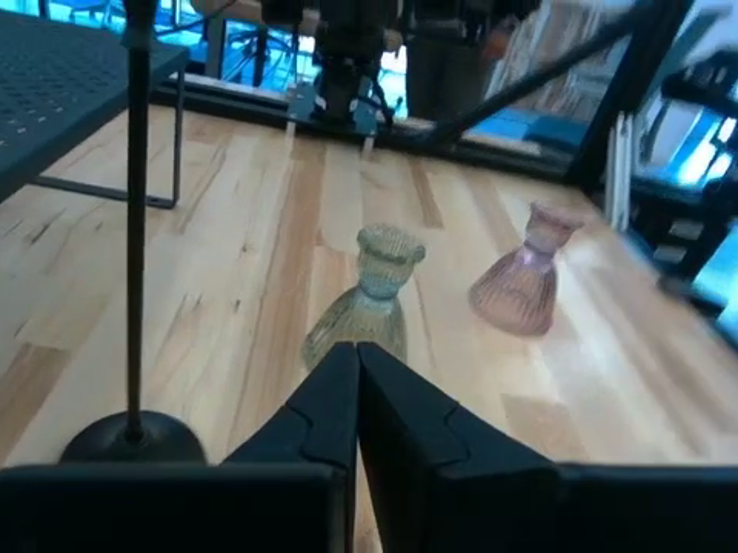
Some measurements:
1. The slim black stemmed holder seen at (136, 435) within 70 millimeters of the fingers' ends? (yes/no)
No.
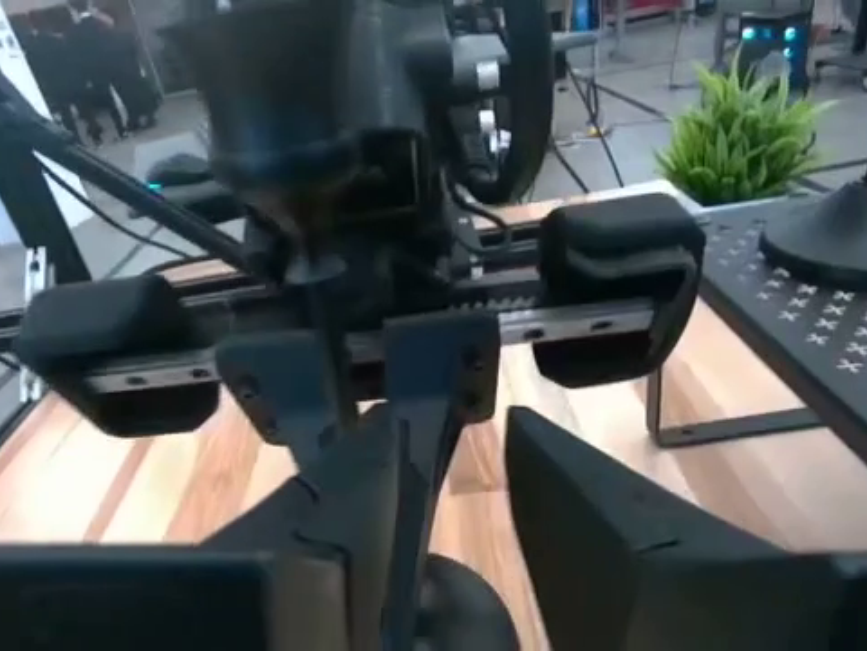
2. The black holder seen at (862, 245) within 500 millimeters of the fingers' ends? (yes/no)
Yes.
